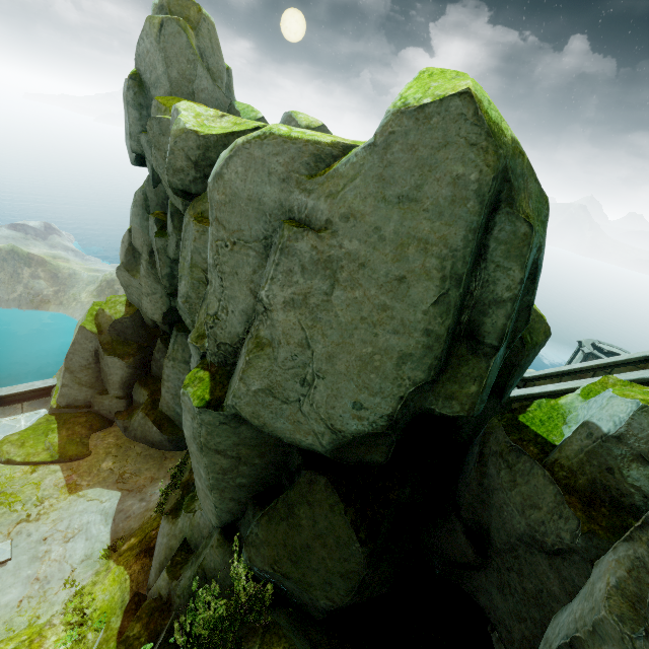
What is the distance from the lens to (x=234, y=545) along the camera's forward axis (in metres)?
7.77

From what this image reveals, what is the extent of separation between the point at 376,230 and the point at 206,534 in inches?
399

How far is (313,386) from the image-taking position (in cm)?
475

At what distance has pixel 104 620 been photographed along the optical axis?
10.8 m

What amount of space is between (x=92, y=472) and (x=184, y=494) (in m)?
7.75

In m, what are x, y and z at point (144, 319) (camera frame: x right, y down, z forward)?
(-10.72, -0.27, 19.33)

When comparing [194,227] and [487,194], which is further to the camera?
[194,227]

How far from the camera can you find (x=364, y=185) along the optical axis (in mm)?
3932

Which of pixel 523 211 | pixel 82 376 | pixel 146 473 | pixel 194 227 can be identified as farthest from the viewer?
pixel 82 376

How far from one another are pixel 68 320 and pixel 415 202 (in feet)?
180

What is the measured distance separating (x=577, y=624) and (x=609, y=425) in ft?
9.03

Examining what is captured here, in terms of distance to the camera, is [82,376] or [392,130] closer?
[392,130]

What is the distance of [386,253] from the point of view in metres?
4.04

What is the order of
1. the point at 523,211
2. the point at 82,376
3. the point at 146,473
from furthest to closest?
1. the point at 82,376
2. the point at 146,473
3. the point at 523,211

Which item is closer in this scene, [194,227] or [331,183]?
[331,183]

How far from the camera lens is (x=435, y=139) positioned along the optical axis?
11.9 ft

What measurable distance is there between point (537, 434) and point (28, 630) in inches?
662

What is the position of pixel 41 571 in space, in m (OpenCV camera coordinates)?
(-10.90, 9.49, 12.48)

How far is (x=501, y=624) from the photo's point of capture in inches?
221

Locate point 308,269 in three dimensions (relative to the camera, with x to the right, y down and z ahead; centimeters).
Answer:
(-21, -74, 434)

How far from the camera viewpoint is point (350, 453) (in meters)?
5.34

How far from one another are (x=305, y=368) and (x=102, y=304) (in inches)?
747

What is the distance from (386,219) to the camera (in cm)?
396
